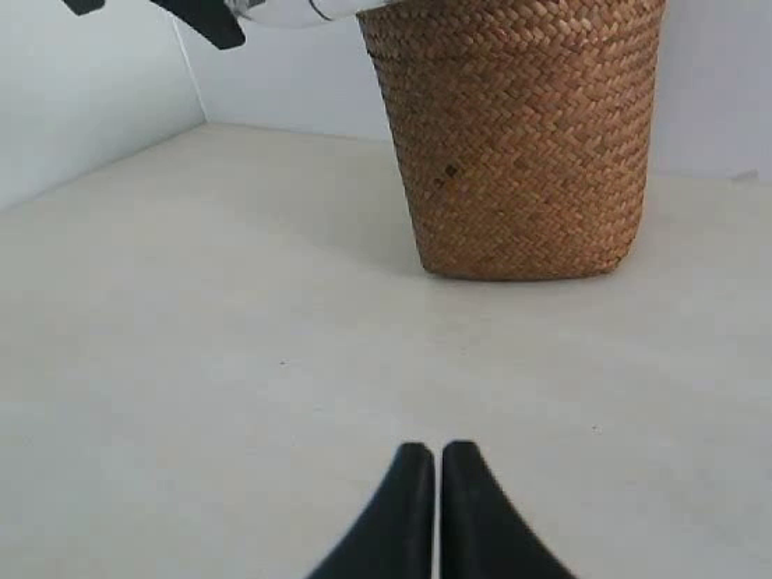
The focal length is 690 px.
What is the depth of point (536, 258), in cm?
53.4
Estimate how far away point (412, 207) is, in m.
0.559
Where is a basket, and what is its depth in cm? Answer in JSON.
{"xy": [520, 101], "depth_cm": 45.5}
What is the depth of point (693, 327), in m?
0.476
